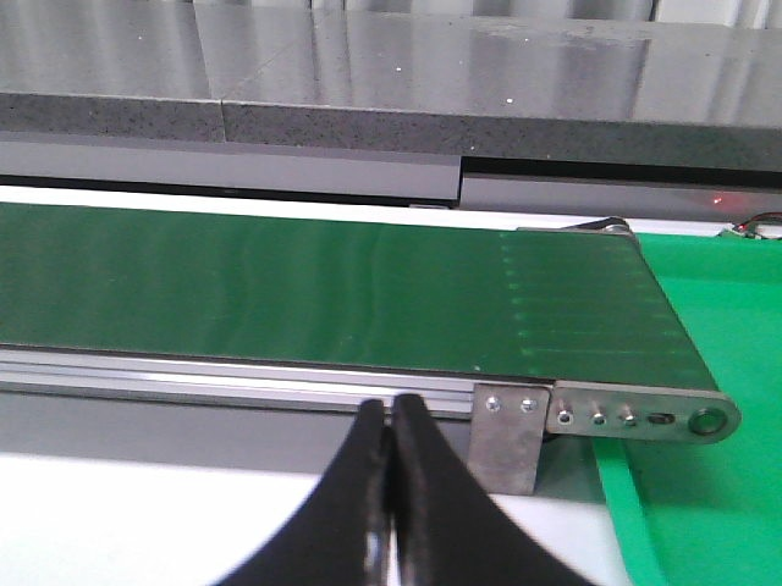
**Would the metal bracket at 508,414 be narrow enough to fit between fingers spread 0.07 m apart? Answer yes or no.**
Yes

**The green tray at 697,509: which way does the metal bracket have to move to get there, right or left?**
right

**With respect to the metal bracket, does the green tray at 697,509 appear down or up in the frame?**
down

